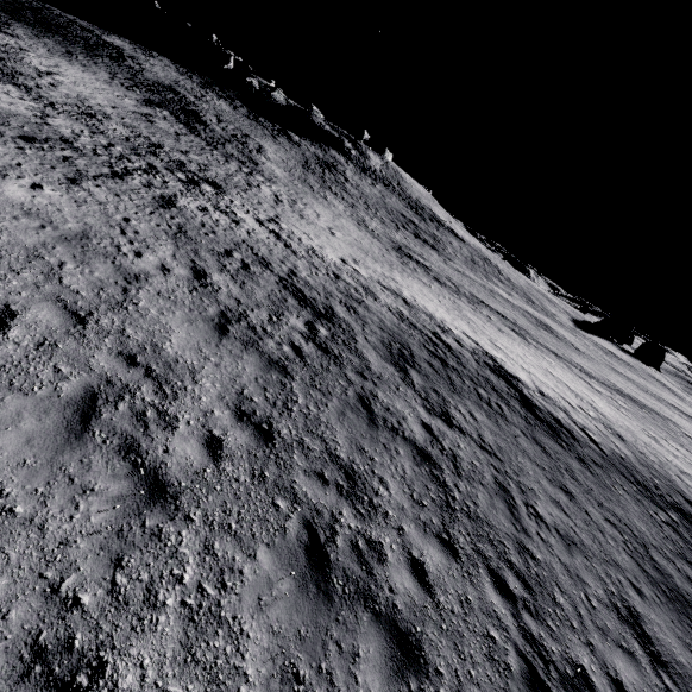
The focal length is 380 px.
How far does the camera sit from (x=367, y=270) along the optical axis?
22.9 metres

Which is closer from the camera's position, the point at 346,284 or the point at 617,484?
the point at 617,484

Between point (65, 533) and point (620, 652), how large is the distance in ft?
31.7

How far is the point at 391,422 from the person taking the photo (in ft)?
31.5

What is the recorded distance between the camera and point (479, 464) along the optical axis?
33.0 feet

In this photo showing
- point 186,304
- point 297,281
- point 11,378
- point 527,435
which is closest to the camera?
point 11,378

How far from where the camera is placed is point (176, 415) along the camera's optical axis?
21.7ft

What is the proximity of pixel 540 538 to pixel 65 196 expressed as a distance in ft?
50.3

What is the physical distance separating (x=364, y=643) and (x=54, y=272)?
28.9 feet

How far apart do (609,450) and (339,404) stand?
42.3ft

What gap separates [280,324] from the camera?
10940mm

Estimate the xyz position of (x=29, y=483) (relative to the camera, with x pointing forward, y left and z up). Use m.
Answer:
(4.79, 3.89, -1.68)

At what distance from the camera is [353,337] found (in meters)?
12.7

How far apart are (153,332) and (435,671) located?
7597 mm

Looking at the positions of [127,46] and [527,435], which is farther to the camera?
[127,46]

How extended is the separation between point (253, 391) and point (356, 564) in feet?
12.5

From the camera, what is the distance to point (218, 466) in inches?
246

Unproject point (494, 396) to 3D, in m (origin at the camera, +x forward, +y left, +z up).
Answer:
(14.35, -5.61, -1.90)

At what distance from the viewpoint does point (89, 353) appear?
673cm

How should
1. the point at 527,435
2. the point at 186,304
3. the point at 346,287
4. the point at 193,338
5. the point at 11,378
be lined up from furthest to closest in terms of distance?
the point at 346,287, the point at 527,435, the point at 186,304, the point at 193,338, the point at 11,378

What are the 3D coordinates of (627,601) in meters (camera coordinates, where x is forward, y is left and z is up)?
(8.52, -6.28, -5.69)

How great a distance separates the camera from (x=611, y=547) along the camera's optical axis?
984 cm

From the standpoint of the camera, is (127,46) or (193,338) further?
(127,46)
